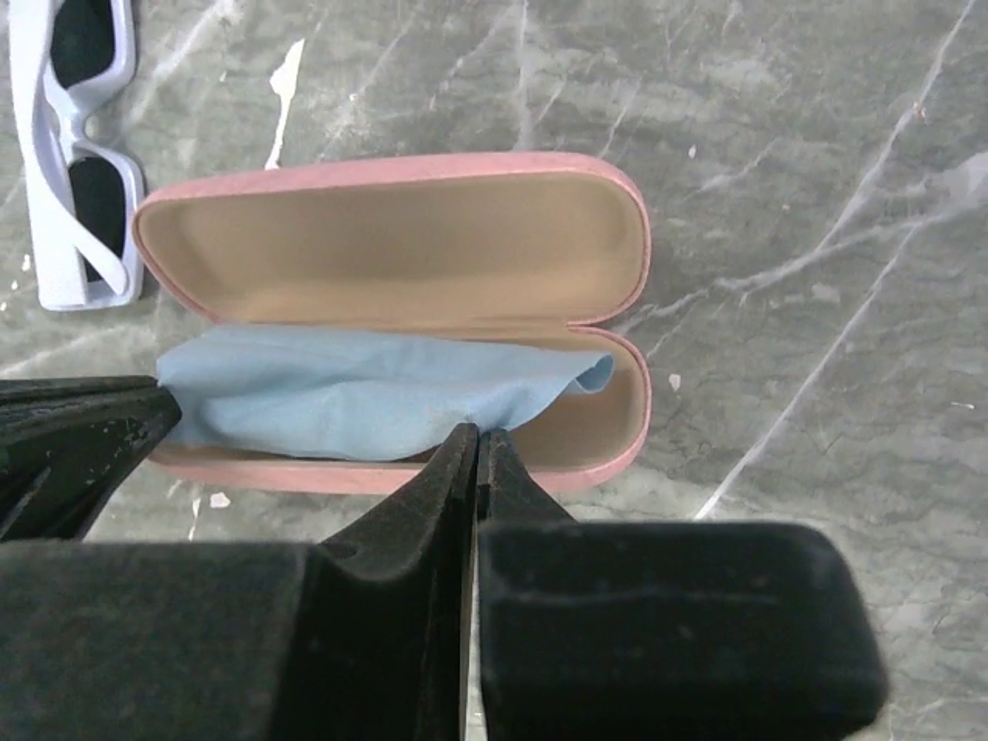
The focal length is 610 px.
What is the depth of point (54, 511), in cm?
15.4
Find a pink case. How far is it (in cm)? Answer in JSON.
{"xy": [522, 247], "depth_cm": 18.2}
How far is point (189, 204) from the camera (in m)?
0.179
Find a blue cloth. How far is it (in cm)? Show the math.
Position in the image: (303, 392)
Opposite edges: (378, 461), (387, 333)
Span in pixels = sqrt((387 - 378)^2 + (461 - 333)^2) = 128 px
Actual span: about 3.7 cm
Depth = focal length * actual span / span in pixels = 610 * 3.7 / 128 = 17.6 cm
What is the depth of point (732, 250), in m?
0.197
